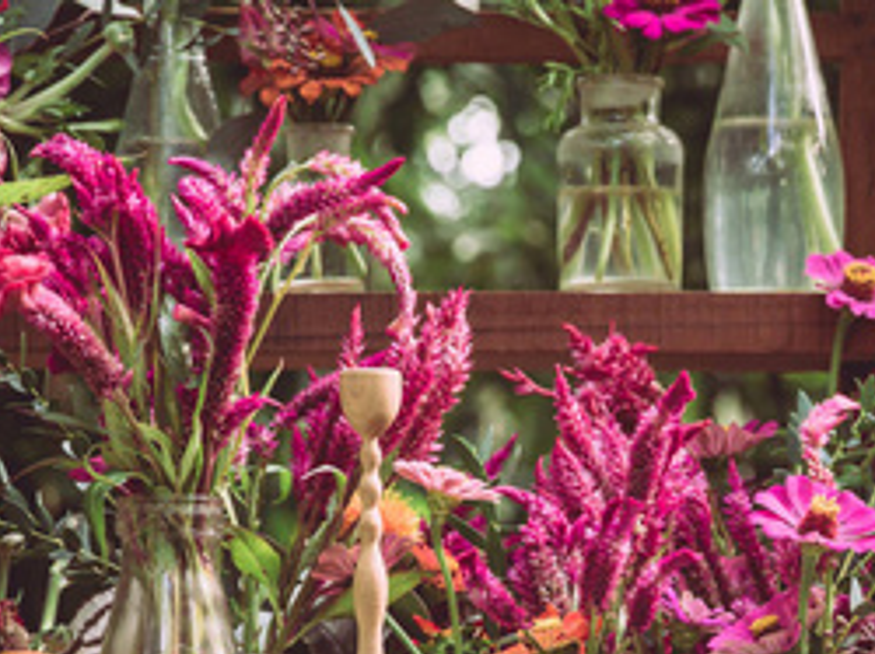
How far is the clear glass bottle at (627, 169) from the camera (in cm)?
278.7
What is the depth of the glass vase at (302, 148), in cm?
281.2
